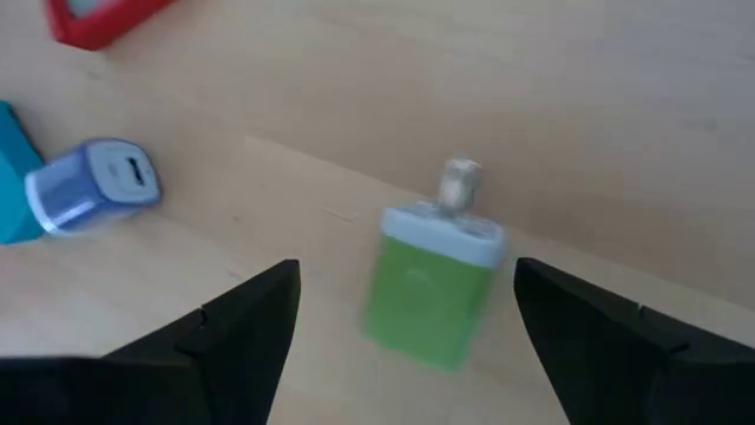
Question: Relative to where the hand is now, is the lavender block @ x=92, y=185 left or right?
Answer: left

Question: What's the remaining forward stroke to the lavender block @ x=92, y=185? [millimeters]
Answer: 39 mm

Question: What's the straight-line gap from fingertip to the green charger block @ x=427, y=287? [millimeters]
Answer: 9 mm

